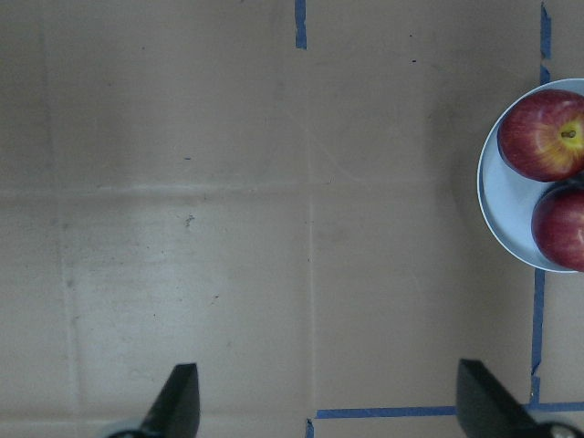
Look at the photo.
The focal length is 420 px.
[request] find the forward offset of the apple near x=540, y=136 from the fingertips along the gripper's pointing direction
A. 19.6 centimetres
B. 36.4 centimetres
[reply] A
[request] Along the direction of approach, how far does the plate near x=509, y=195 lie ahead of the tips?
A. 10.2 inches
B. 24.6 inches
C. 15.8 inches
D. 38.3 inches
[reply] A
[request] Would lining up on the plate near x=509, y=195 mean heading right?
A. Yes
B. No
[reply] A
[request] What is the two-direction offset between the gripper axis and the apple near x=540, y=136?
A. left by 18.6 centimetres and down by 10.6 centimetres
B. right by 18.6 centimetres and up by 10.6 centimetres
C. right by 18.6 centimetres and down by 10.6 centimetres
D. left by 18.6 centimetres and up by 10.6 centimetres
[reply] B
